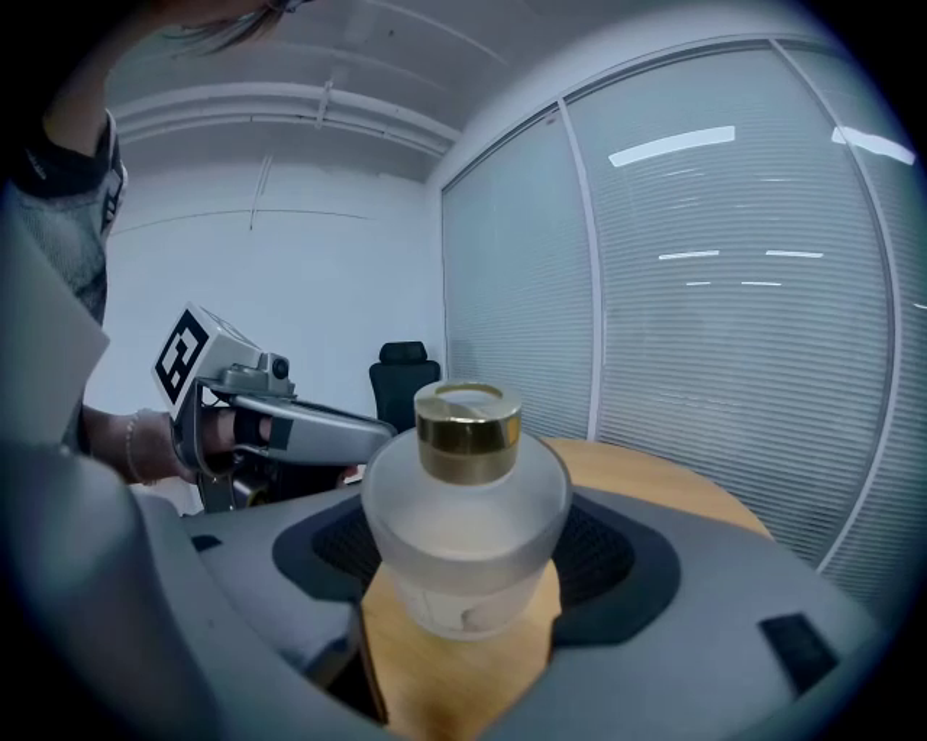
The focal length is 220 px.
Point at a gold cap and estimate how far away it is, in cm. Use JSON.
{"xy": [468, 423], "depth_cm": 5.5}
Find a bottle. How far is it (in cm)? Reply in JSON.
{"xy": [465, 498], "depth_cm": 5.8}
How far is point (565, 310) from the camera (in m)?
0.875
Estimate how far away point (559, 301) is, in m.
0.892
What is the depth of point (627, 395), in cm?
70.8
